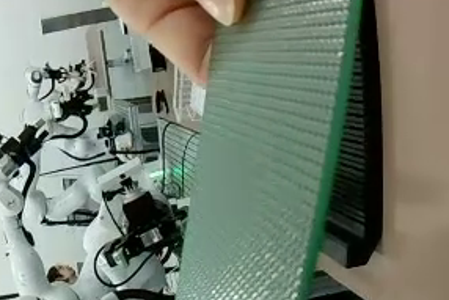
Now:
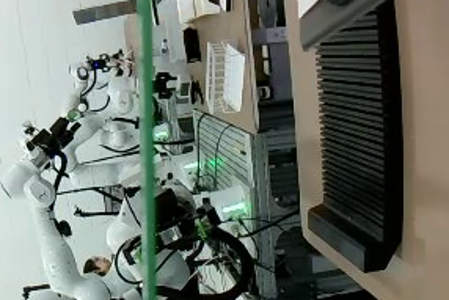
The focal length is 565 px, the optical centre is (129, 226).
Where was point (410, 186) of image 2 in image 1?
[390, 182]
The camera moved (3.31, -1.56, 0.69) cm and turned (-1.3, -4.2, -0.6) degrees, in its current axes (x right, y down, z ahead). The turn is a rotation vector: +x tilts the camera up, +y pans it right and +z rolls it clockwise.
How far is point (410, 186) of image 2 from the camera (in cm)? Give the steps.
Match in image 1: (390, 182)
Lens distortion: too large to triangulate
Estimated depth: about 55.9 cm
